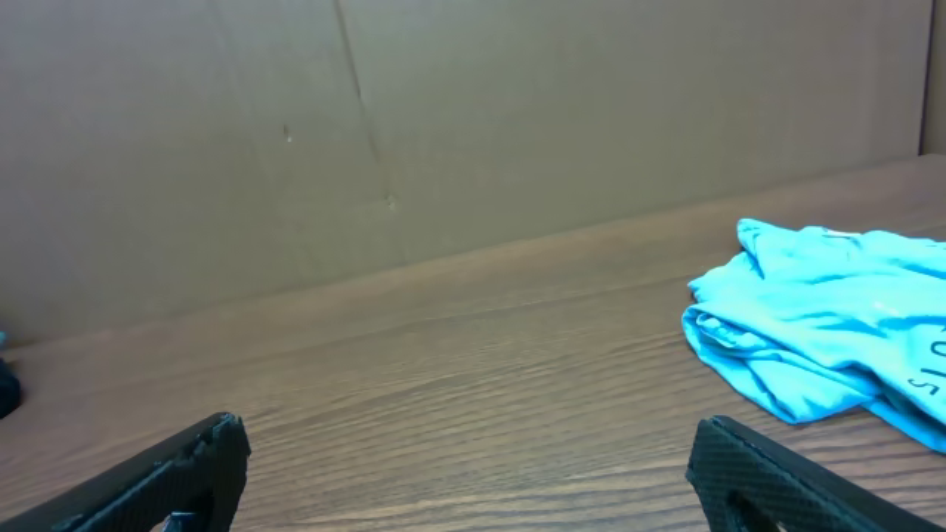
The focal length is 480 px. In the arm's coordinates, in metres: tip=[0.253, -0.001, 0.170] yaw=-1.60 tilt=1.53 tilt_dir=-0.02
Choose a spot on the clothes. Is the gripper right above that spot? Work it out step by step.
Clothes: at (828, 333)
Spot straight below the gripper: below the image
Error right in the image ≈ 0.208 m
Error up in the image ≈ 0.195 m
Image right, in the arm's axes = (cos(yaw), sin(yaw)) = (cos(-1.60), sin(-1.60)) = (-0.029, -1.000)
Image up, in the arm's axes = (-sin(yaw), cos(yaw)) = (1.000, -0.029)
Move = error right × image right + error up × image up = 0.208 × (-0.029, -1.000) + 0.195 × (1.000, -0.029) = (0.189, -0.214) m
Goal = tip + move = (0.253, -0.001) + (0.189, -0.214) = (0.442, -0.215) m
Distance to move = √(0.189² + (-0.214)²) = 0.286 m
Lined up (within 0.02 m)? 0.286 ≥ 0.02, so no
